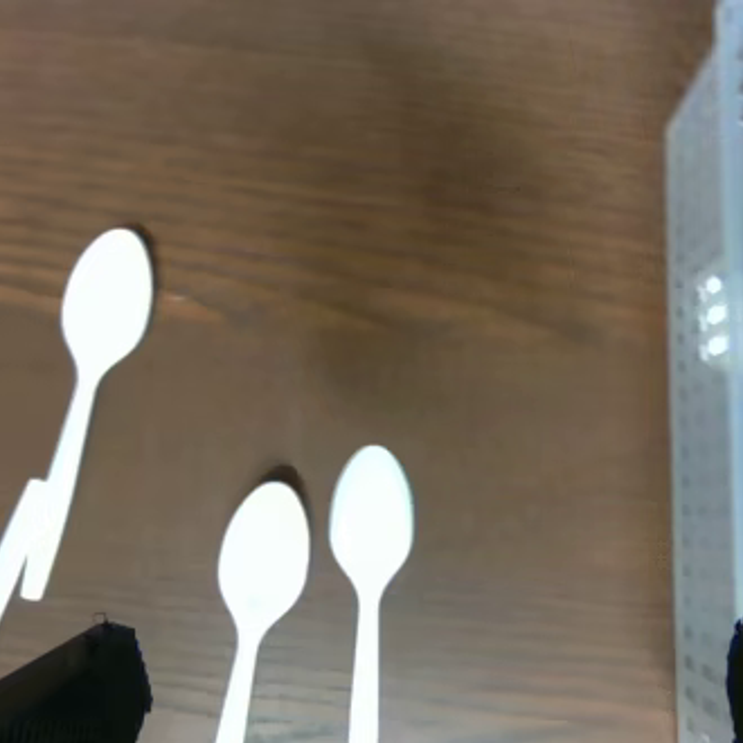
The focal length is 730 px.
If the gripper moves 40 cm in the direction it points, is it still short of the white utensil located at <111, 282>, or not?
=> No
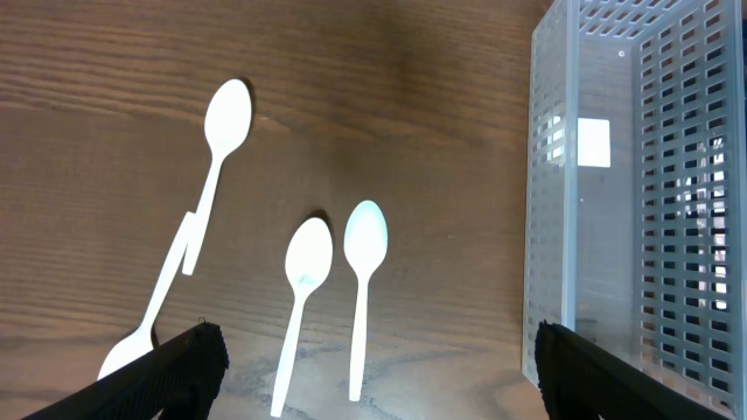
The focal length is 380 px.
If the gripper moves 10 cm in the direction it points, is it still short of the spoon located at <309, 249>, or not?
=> Yes
